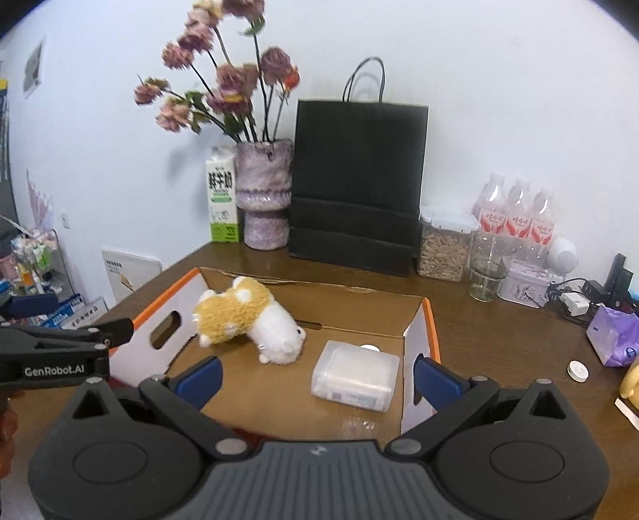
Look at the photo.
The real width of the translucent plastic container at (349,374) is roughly three inches.
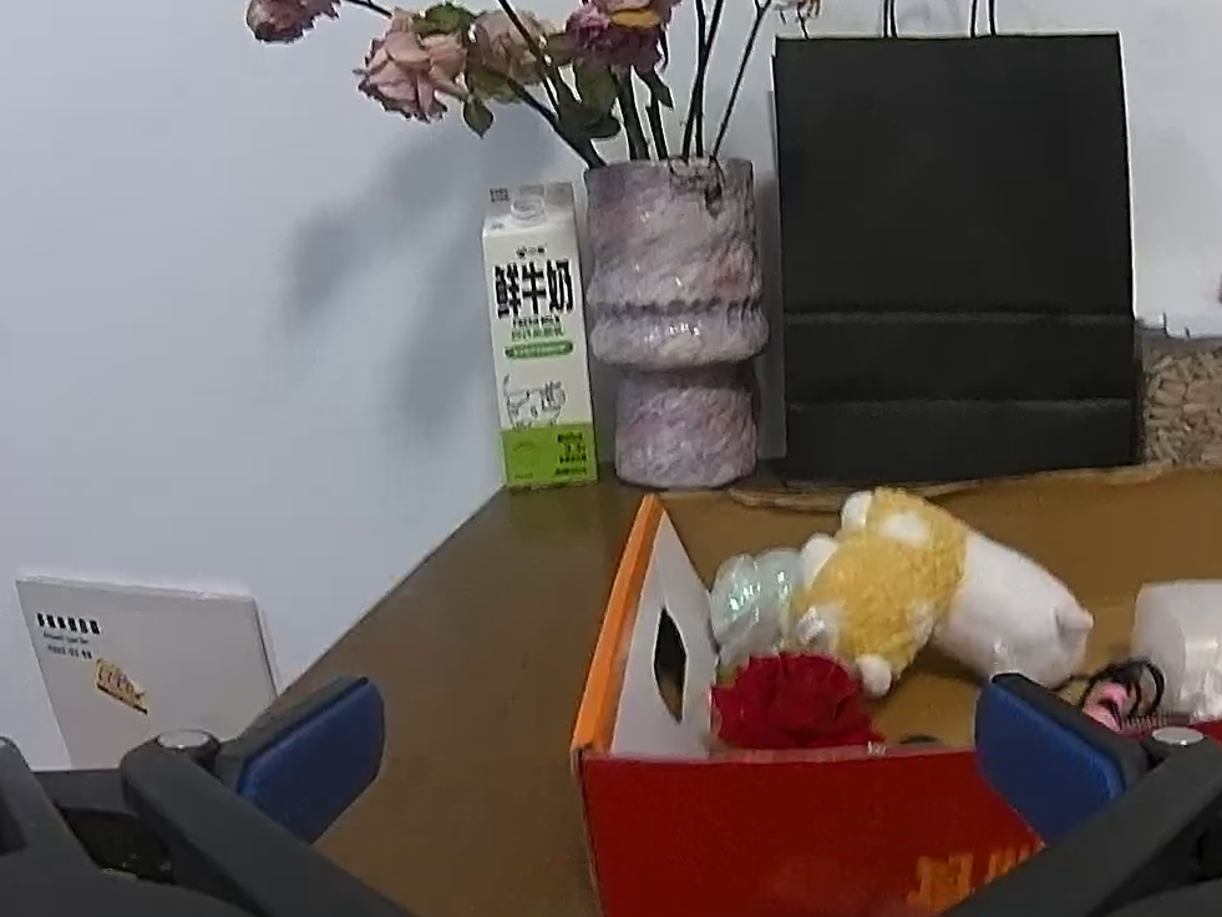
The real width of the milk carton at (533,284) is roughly three inches.
